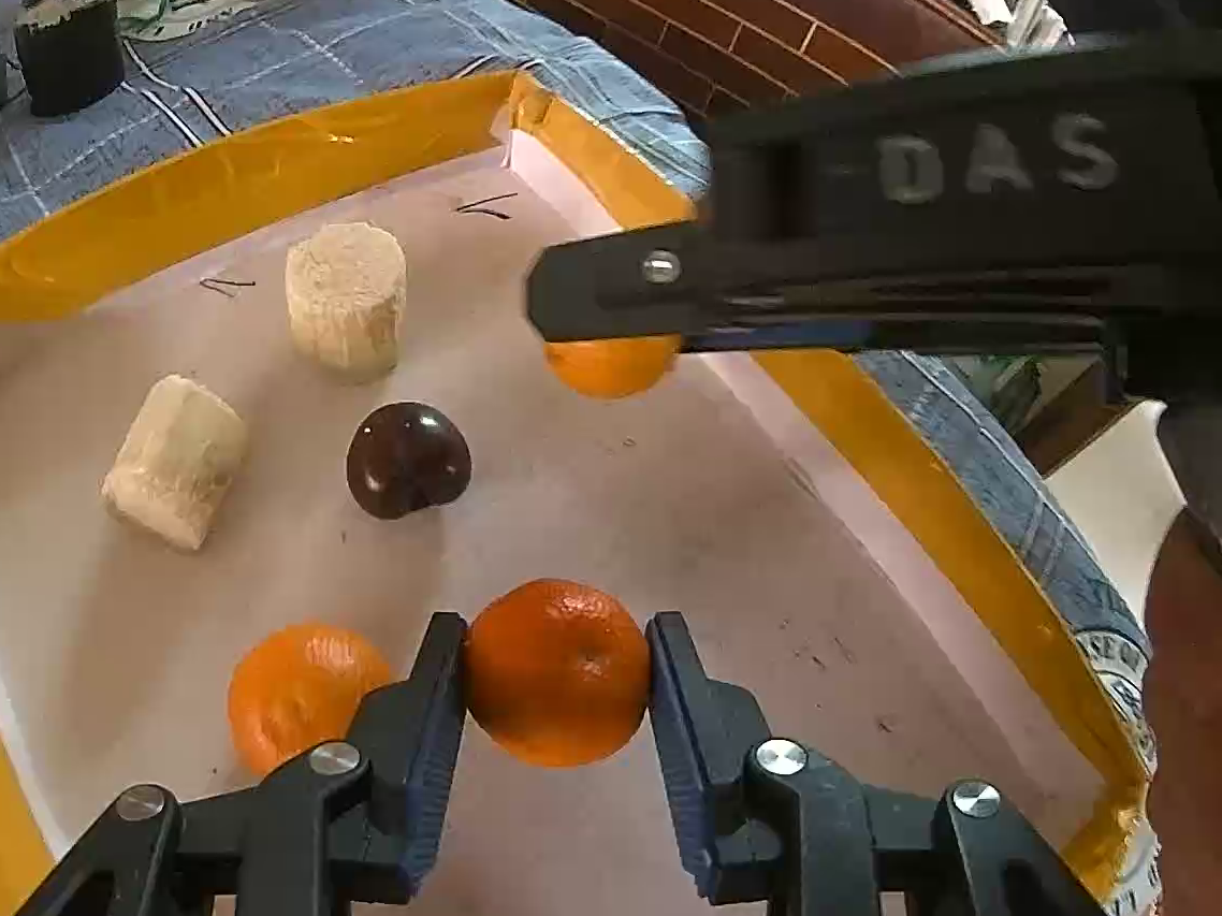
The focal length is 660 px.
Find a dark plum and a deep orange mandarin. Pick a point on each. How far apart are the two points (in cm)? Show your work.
Dark plum: at (408, 459), depth ≈ 14.8 cm
Deep orange mandarin: at (558, 671), depth ≈ 10.3 cm
Gap in the image plane ≈ 4.8 cm
Depth gap = 14.8 − 10.3 = 4.5 cm
Straight-line distance = √(gap in the image plane² + depth gap²) = √(4.8² + 4.5²) = 6.6 cm
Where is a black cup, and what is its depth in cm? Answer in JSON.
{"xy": [68, 48], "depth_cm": 20.2}
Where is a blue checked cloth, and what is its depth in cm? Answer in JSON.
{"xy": [304, 48], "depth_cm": 26.8}
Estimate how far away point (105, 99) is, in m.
0.232
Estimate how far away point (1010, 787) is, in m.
0.153
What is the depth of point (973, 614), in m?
0.160
